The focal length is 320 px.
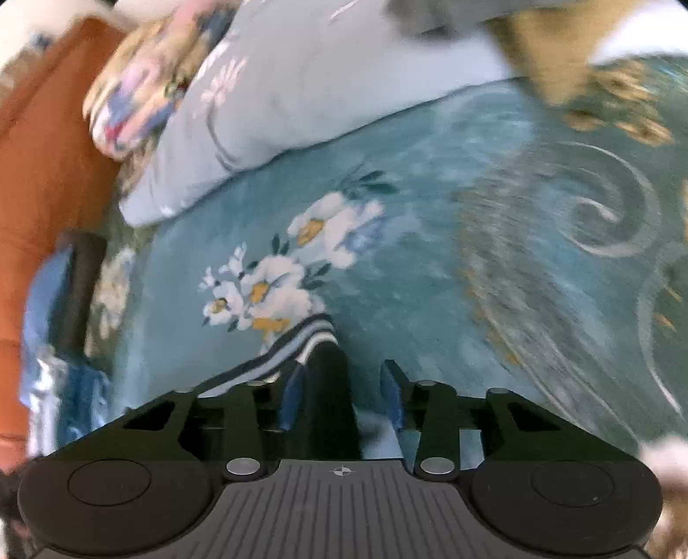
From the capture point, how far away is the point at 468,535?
0.04m

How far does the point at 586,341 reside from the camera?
0.478 feet

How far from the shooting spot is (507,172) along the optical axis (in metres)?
0.21

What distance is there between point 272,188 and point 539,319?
294 millimetres

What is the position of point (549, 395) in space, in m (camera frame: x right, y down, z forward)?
(0.115, 0.063, 0.148)

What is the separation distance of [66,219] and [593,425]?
3.897ft

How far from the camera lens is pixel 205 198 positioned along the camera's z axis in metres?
0.43

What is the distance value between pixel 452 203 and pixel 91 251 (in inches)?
31.80

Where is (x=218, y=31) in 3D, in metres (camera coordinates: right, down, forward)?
(-0.421, -0.852, 0.820)

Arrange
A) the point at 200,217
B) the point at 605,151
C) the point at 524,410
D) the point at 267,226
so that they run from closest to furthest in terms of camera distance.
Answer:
the point at 524,410 < the point at 605,151 < the point at 267,226 < the point at 200,217

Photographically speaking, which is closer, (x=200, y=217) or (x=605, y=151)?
(x=605, y=151)

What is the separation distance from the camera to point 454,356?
188 mm

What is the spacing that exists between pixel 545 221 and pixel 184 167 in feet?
1.37

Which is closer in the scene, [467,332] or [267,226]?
[467,332]

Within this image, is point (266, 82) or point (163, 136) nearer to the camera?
point (266, 82)

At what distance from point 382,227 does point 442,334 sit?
98 millimetres

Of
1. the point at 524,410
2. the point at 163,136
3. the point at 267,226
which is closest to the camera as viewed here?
the point at 524,410

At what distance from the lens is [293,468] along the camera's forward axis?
0.176 ft

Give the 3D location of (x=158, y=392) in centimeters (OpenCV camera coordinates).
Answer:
(-23.8, 14.3, 35.4)

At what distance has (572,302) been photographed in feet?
0.52

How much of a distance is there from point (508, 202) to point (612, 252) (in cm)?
8.0

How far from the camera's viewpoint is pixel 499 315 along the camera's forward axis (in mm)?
181

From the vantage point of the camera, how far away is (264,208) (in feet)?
1.14
